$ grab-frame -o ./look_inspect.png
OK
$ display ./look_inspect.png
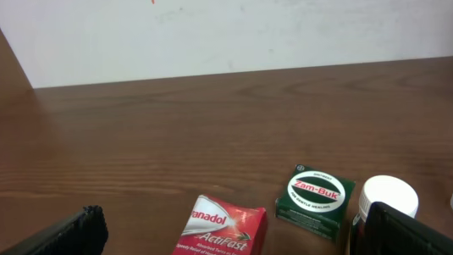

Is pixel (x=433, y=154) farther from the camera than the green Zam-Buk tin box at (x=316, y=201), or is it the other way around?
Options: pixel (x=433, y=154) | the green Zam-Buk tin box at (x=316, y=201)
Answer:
pixel (x=433, y=154)
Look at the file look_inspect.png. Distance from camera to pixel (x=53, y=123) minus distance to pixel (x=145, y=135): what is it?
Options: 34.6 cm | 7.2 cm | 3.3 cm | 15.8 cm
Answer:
7.2 cm
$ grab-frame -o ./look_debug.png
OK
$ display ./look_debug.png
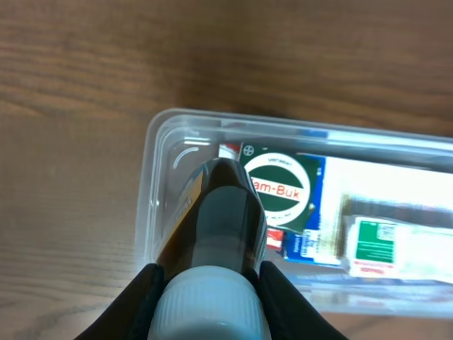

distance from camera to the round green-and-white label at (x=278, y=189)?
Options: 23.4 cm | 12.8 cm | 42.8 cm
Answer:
23.4 cm
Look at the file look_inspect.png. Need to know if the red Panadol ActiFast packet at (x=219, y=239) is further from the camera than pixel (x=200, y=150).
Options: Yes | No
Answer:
No
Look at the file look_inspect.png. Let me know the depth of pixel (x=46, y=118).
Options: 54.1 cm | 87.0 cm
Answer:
54.1 cm
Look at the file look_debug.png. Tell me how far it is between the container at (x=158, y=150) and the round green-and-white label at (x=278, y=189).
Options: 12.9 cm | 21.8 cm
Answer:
12.9 cm
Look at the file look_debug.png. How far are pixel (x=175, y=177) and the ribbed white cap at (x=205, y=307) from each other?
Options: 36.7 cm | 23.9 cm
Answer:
23.9 cm
